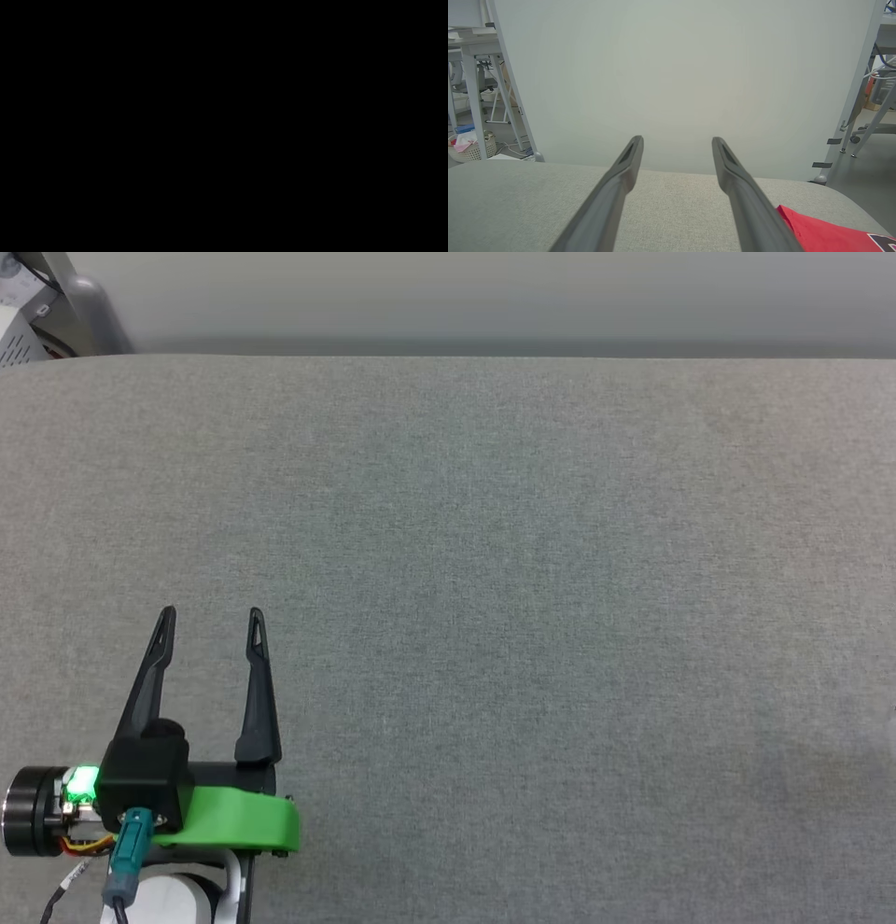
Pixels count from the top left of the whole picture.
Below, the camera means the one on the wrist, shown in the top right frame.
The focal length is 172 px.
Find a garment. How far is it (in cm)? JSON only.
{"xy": [819, 232], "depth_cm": 23.2}
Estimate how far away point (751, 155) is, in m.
0.614
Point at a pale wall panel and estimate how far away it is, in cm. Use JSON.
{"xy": [672, 70], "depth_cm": 55.4}
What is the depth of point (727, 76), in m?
0.533
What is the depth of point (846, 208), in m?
0.323
